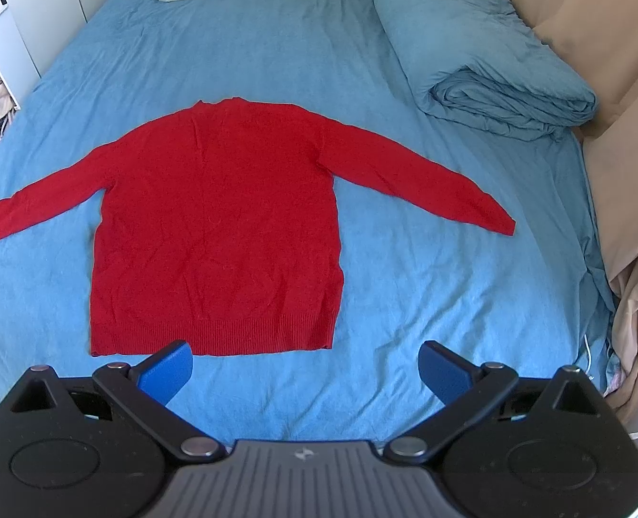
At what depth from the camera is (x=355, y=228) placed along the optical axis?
0.652 meters

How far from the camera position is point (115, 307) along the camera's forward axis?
500 mm

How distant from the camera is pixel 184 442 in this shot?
0.057 meters

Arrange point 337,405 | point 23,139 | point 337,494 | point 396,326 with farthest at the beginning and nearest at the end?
point 23,139
point 396,326
point 337,405
point 337,494

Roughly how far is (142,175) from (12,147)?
18.99 inches

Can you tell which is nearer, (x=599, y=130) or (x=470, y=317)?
(x=470, y=317)

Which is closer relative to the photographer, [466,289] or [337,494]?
[337,494]

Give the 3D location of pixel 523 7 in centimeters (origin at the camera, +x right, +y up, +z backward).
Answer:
(80.1, 97.5, -95.4)

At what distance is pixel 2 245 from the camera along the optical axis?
1.836ft

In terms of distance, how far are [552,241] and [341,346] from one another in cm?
55.3

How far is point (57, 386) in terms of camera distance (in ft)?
0.218

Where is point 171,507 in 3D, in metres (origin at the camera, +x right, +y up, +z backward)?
(-0.022, -0.037, -0.040)

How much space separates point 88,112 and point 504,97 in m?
1.084

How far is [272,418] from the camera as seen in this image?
0.459 meters

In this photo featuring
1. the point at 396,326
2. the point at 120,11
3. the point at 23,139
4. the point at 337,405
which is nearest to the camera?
the point at 337,405

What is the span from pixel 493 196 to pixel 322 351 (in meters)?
0.518

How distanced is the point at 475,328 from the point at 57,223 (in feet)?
2.768

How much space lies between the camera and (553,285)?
639 millimetres

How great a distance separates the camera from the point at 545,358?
56.0 cm

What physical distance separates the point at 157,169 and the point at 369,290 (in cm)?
49.1

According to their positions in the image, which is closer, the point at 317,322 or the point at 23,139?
the point at 317,322

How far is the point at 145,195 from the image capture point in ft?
2.101

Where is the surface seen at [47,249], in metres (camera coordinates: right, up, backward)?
(-0.551, 0.020, -0.575)
